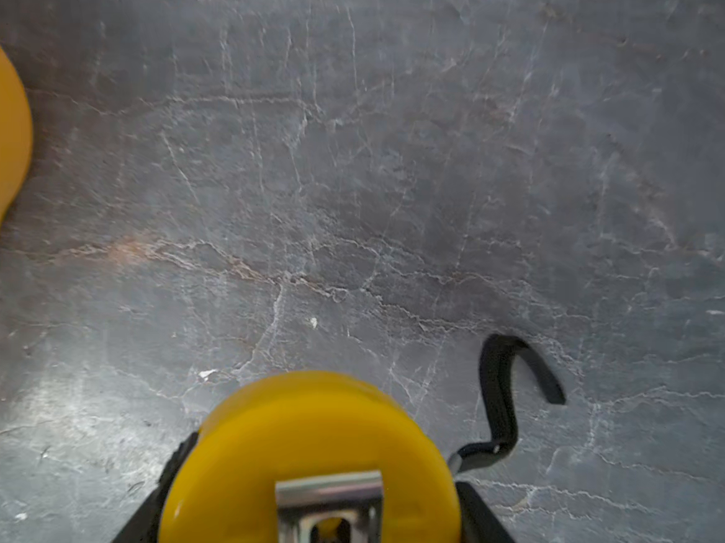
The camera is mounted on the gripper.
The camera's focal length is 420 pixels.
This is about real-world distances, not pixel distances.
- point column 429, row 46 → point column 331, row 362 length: 12.4 cm
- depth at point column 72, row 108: 14.7 cm
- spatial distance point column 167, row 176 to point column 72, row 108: 4.2 cm
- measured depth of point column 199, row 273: 16.0 cm
